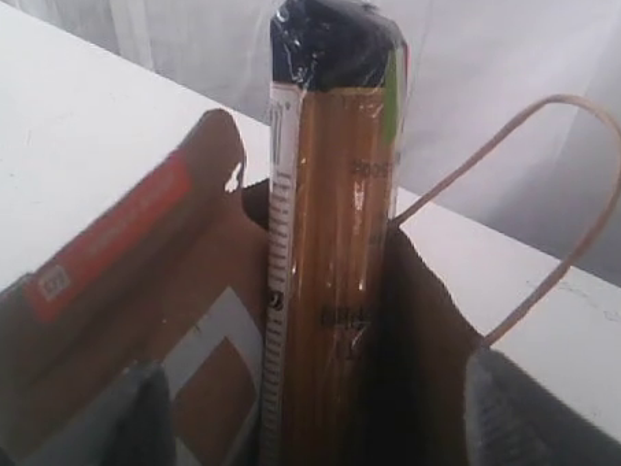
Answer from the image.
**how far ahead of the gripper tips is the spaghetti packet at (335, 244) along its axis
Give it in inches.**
5.3 inches.

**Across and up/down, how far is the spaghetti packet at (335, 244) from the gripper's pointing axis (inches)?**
Right 0.4 inches and down 0.8 inches.

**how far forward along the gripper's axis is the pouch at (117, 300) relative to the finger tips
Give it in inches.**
3.3 inches.

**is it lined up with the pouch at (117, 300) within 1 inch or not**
No.

